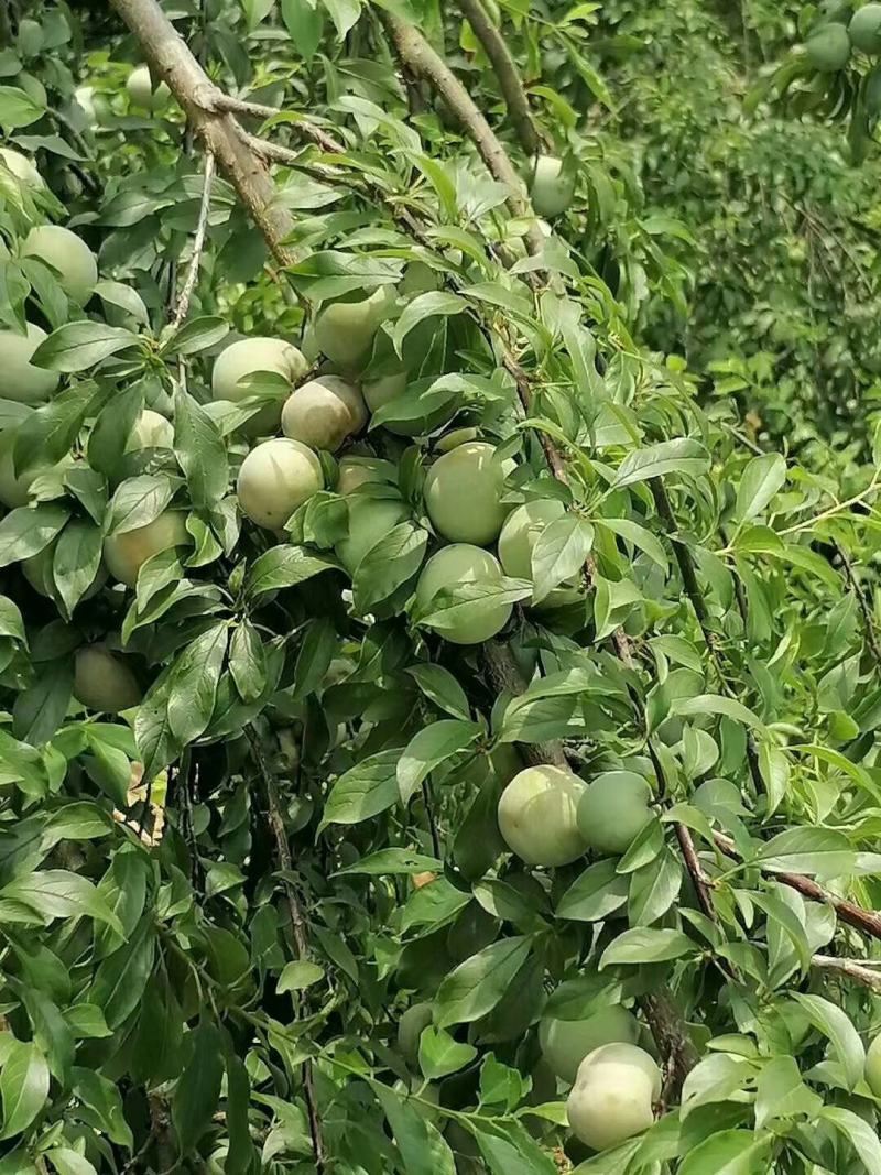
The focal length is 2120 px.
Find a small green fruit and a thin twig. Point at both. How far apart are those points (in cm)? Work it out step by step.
Small green fruit: pixel (468, 493), depth ≈ 90.9 cm
Thin twig: pixel (195, 242), depth ≈ 98.5 cm
Gap in the image plane ≈ 17.4 cm
Depth gap = 98.5 - 90.9 = 7.6 cm
Straight-line distance = √(gap in the image plane² + depth gap²) = √(17.4² + 7.6²) = 19.0 cm
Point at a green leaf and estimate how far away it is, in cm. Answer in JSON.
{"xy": [199, 452], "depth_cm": 91.5}
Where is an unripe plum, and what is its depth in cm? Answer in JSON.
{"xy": [613, 1095], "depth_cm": 83.9}
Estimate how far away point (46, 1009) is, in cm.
86.3
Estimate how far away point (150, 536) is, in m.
0.928
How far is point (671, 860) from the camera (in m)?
0.840
